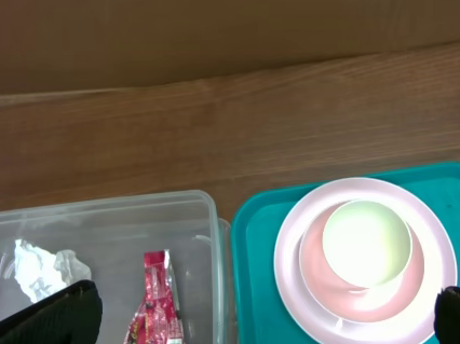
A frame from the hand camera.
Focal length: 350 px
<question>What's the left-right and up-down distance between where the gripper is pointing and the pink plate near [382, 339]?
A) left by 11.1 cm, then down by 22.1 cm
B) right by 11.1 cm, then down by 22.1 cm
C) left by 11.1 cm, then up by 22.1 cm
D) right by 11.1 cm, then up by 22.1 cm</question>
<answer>B</answer>
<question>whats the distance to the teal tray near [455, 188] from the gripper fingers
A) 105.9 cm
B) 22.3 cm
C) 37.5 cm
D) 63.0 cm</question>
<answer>C</answer>
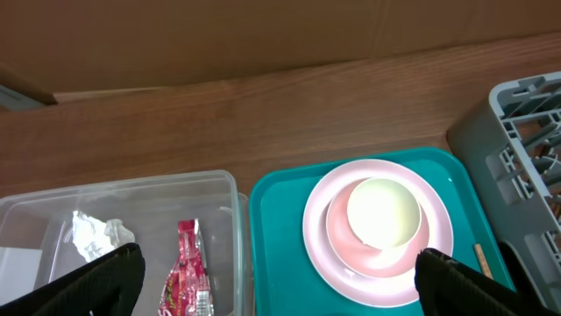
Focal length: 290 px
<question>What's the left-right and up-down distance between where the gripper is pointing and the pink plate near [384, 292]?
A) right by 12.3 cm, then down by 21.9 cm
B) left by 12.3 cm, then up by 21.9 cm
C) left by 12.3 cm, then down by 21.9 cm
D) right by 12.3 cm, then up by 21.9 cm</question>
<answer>A</answer>
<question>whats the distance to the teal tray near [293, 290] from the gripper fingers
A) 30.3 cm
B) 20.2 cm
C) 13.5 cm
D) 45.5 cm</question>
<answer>A</answer>
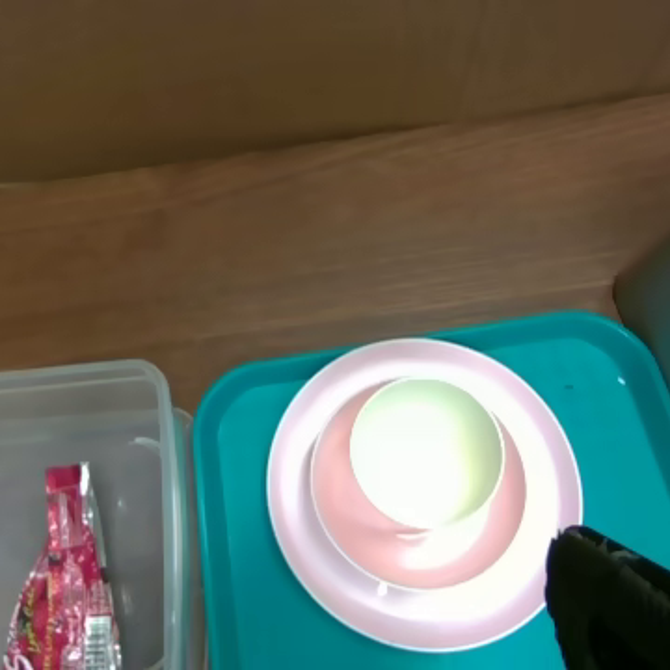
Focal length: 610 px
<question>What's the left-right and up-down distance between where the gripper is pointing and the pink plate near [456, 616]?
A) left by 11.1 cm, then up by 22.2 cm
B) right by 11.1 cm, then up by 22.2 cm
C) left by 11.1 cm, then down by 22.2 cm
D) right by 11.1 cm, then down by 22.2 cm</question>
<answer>D</answer>
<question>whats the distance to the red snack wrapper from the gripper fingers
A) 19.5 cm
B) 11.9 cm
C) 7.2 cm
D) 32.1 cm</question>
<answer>D</answer>
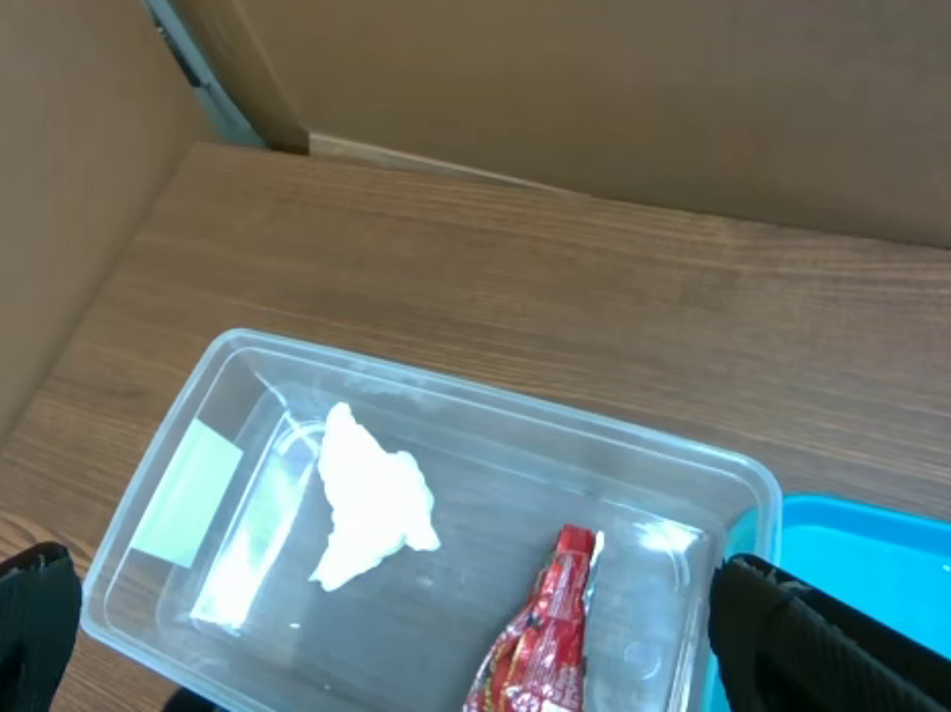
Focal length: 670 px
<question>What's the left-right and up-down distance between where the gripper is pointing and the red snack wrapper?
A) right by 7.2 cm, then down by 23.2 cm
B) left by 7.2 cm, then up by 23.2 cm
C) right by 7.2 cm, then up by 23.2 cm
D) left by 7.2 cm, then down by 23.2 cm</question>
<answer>A</answer>
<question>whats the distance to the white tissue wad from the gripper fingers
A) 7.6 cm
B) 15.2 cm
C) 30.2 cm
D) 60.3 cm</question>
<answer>C</answer>
